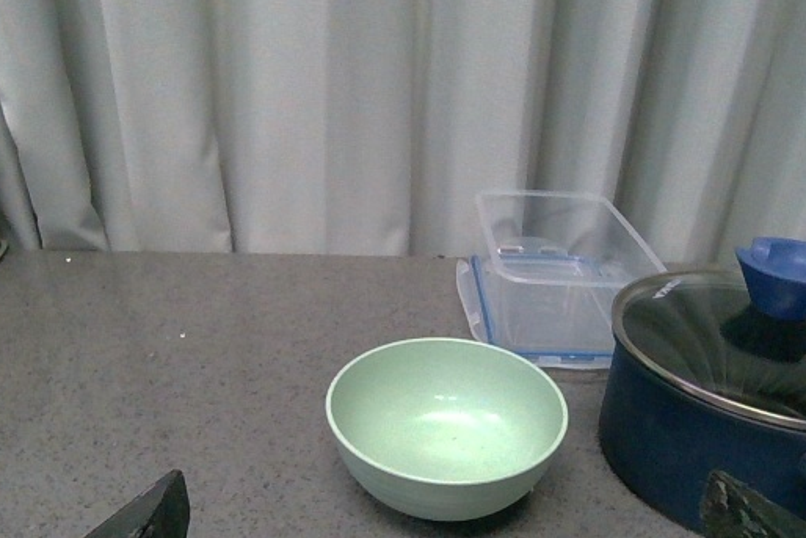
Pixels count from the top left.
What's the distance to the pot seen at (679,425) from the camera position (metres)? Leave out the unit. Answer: 0.331
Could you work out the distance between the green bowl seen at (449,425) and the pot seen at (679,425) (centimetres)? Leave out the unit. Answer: 14.3
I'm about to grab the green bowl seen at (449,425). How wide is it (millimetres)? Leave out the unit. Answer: 129
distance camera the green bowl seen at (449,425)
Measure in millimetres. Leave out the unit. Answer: 417
